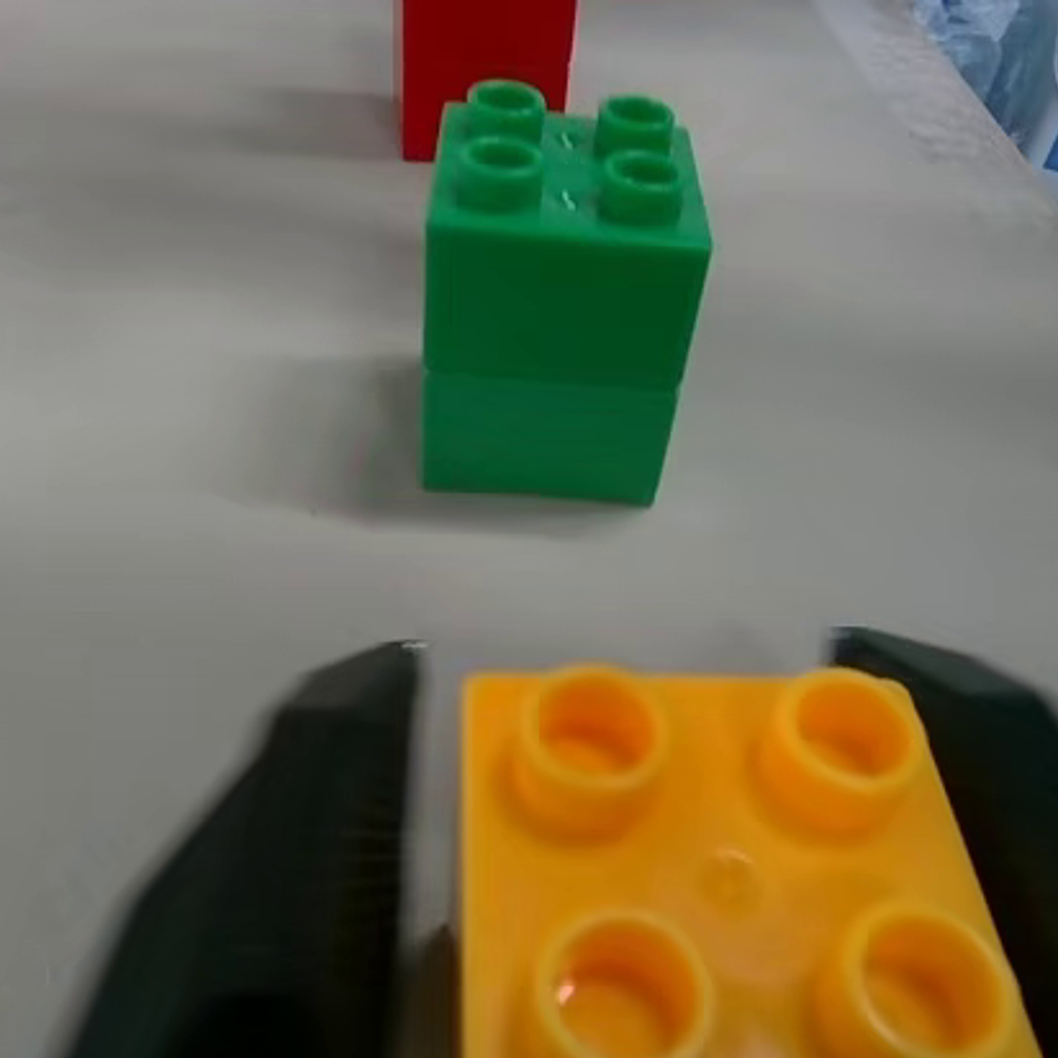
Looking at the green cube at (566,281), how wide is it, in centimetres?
The green cube at (566,281) is roughly 3.1 centimetres across.

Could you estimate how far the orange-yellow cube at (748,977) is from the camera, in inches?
From the viewpoint of this photo, the orange-yellow cube at (748,977) is 2.5 inches away.

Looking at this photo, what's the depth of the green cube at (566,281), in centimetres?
The distance between the lens and the green cube at (566,281) is 11.0 centimetres.

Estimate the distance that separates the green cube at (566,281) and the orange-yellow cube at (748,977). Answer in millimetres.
The distance separating the green cube at (566,281) and the orange-yellow cube at (748,977) is roughly 76 millimetres.

